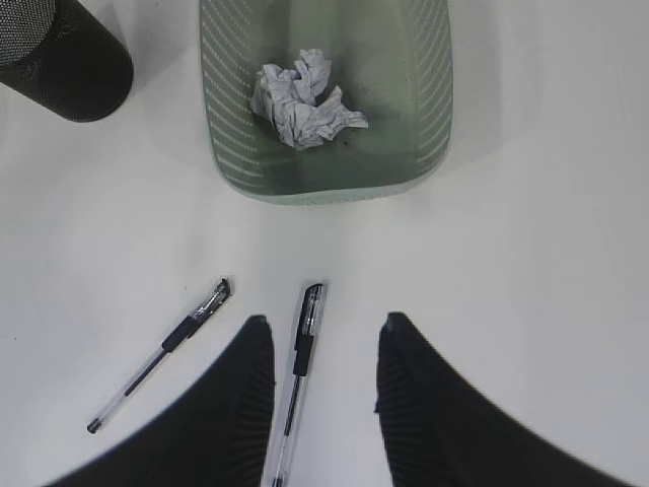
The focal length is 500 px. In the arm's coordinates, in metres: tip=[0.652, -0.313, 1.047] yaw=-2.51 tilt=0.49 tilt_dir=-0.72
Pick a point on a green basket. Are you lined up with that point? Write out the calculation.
Green basket: pixel (388, 46)
Where the gripper would land: (354, 272)
Error right in the image: about 0.028 m
Error up in the image: about 0.178 m
Image right, in the arm's axes = (cos(yaw), sin(yaw)) = (cos(-2.51), sin(-2.51)) = (-0.807, -0.590)
Image up, in the arm's axes = (-sin(yaw), cos(yaw)) = (0.590, -0.807)
Move = error right * image right + error up * image up = 0.028 * (-0.807, -0.590) + 0.178 * (0.590, -0.807) = (0.082, -0.160) m
New position = tip + move = (0.652, -0.313) + (0.082, -0.160) = (0.734, -0.473) m
Length of the move = sqrt(0.082^2 + (-0.160)^2) = 0.180 m
Lined up (within 0.02 m)? 0.180 >= 0.02, so no
